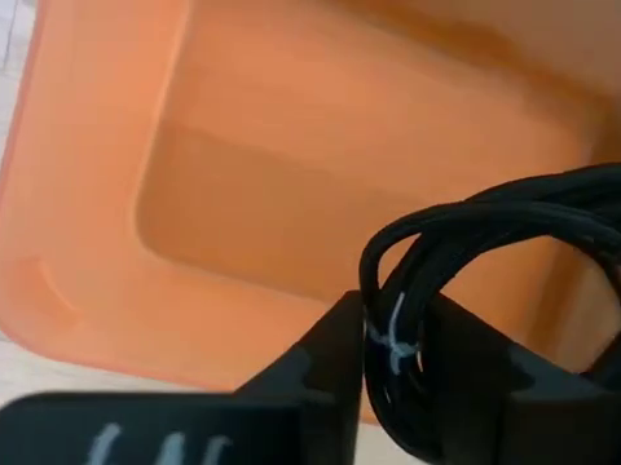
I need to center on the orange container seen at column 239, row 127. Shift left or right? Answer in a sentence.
To grasp the orange container seen at column 239, row 127, the jaws have to slide left.
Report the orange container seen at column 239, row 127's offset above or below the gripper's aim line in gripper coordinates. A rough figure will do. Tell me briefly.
Move 0.04 m up.
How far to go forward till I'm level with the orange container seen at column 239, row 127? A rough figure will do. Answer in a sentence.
The fingertips would draw even with the orange container seen at column 239, row 127 after a forward move of 0.05 m.
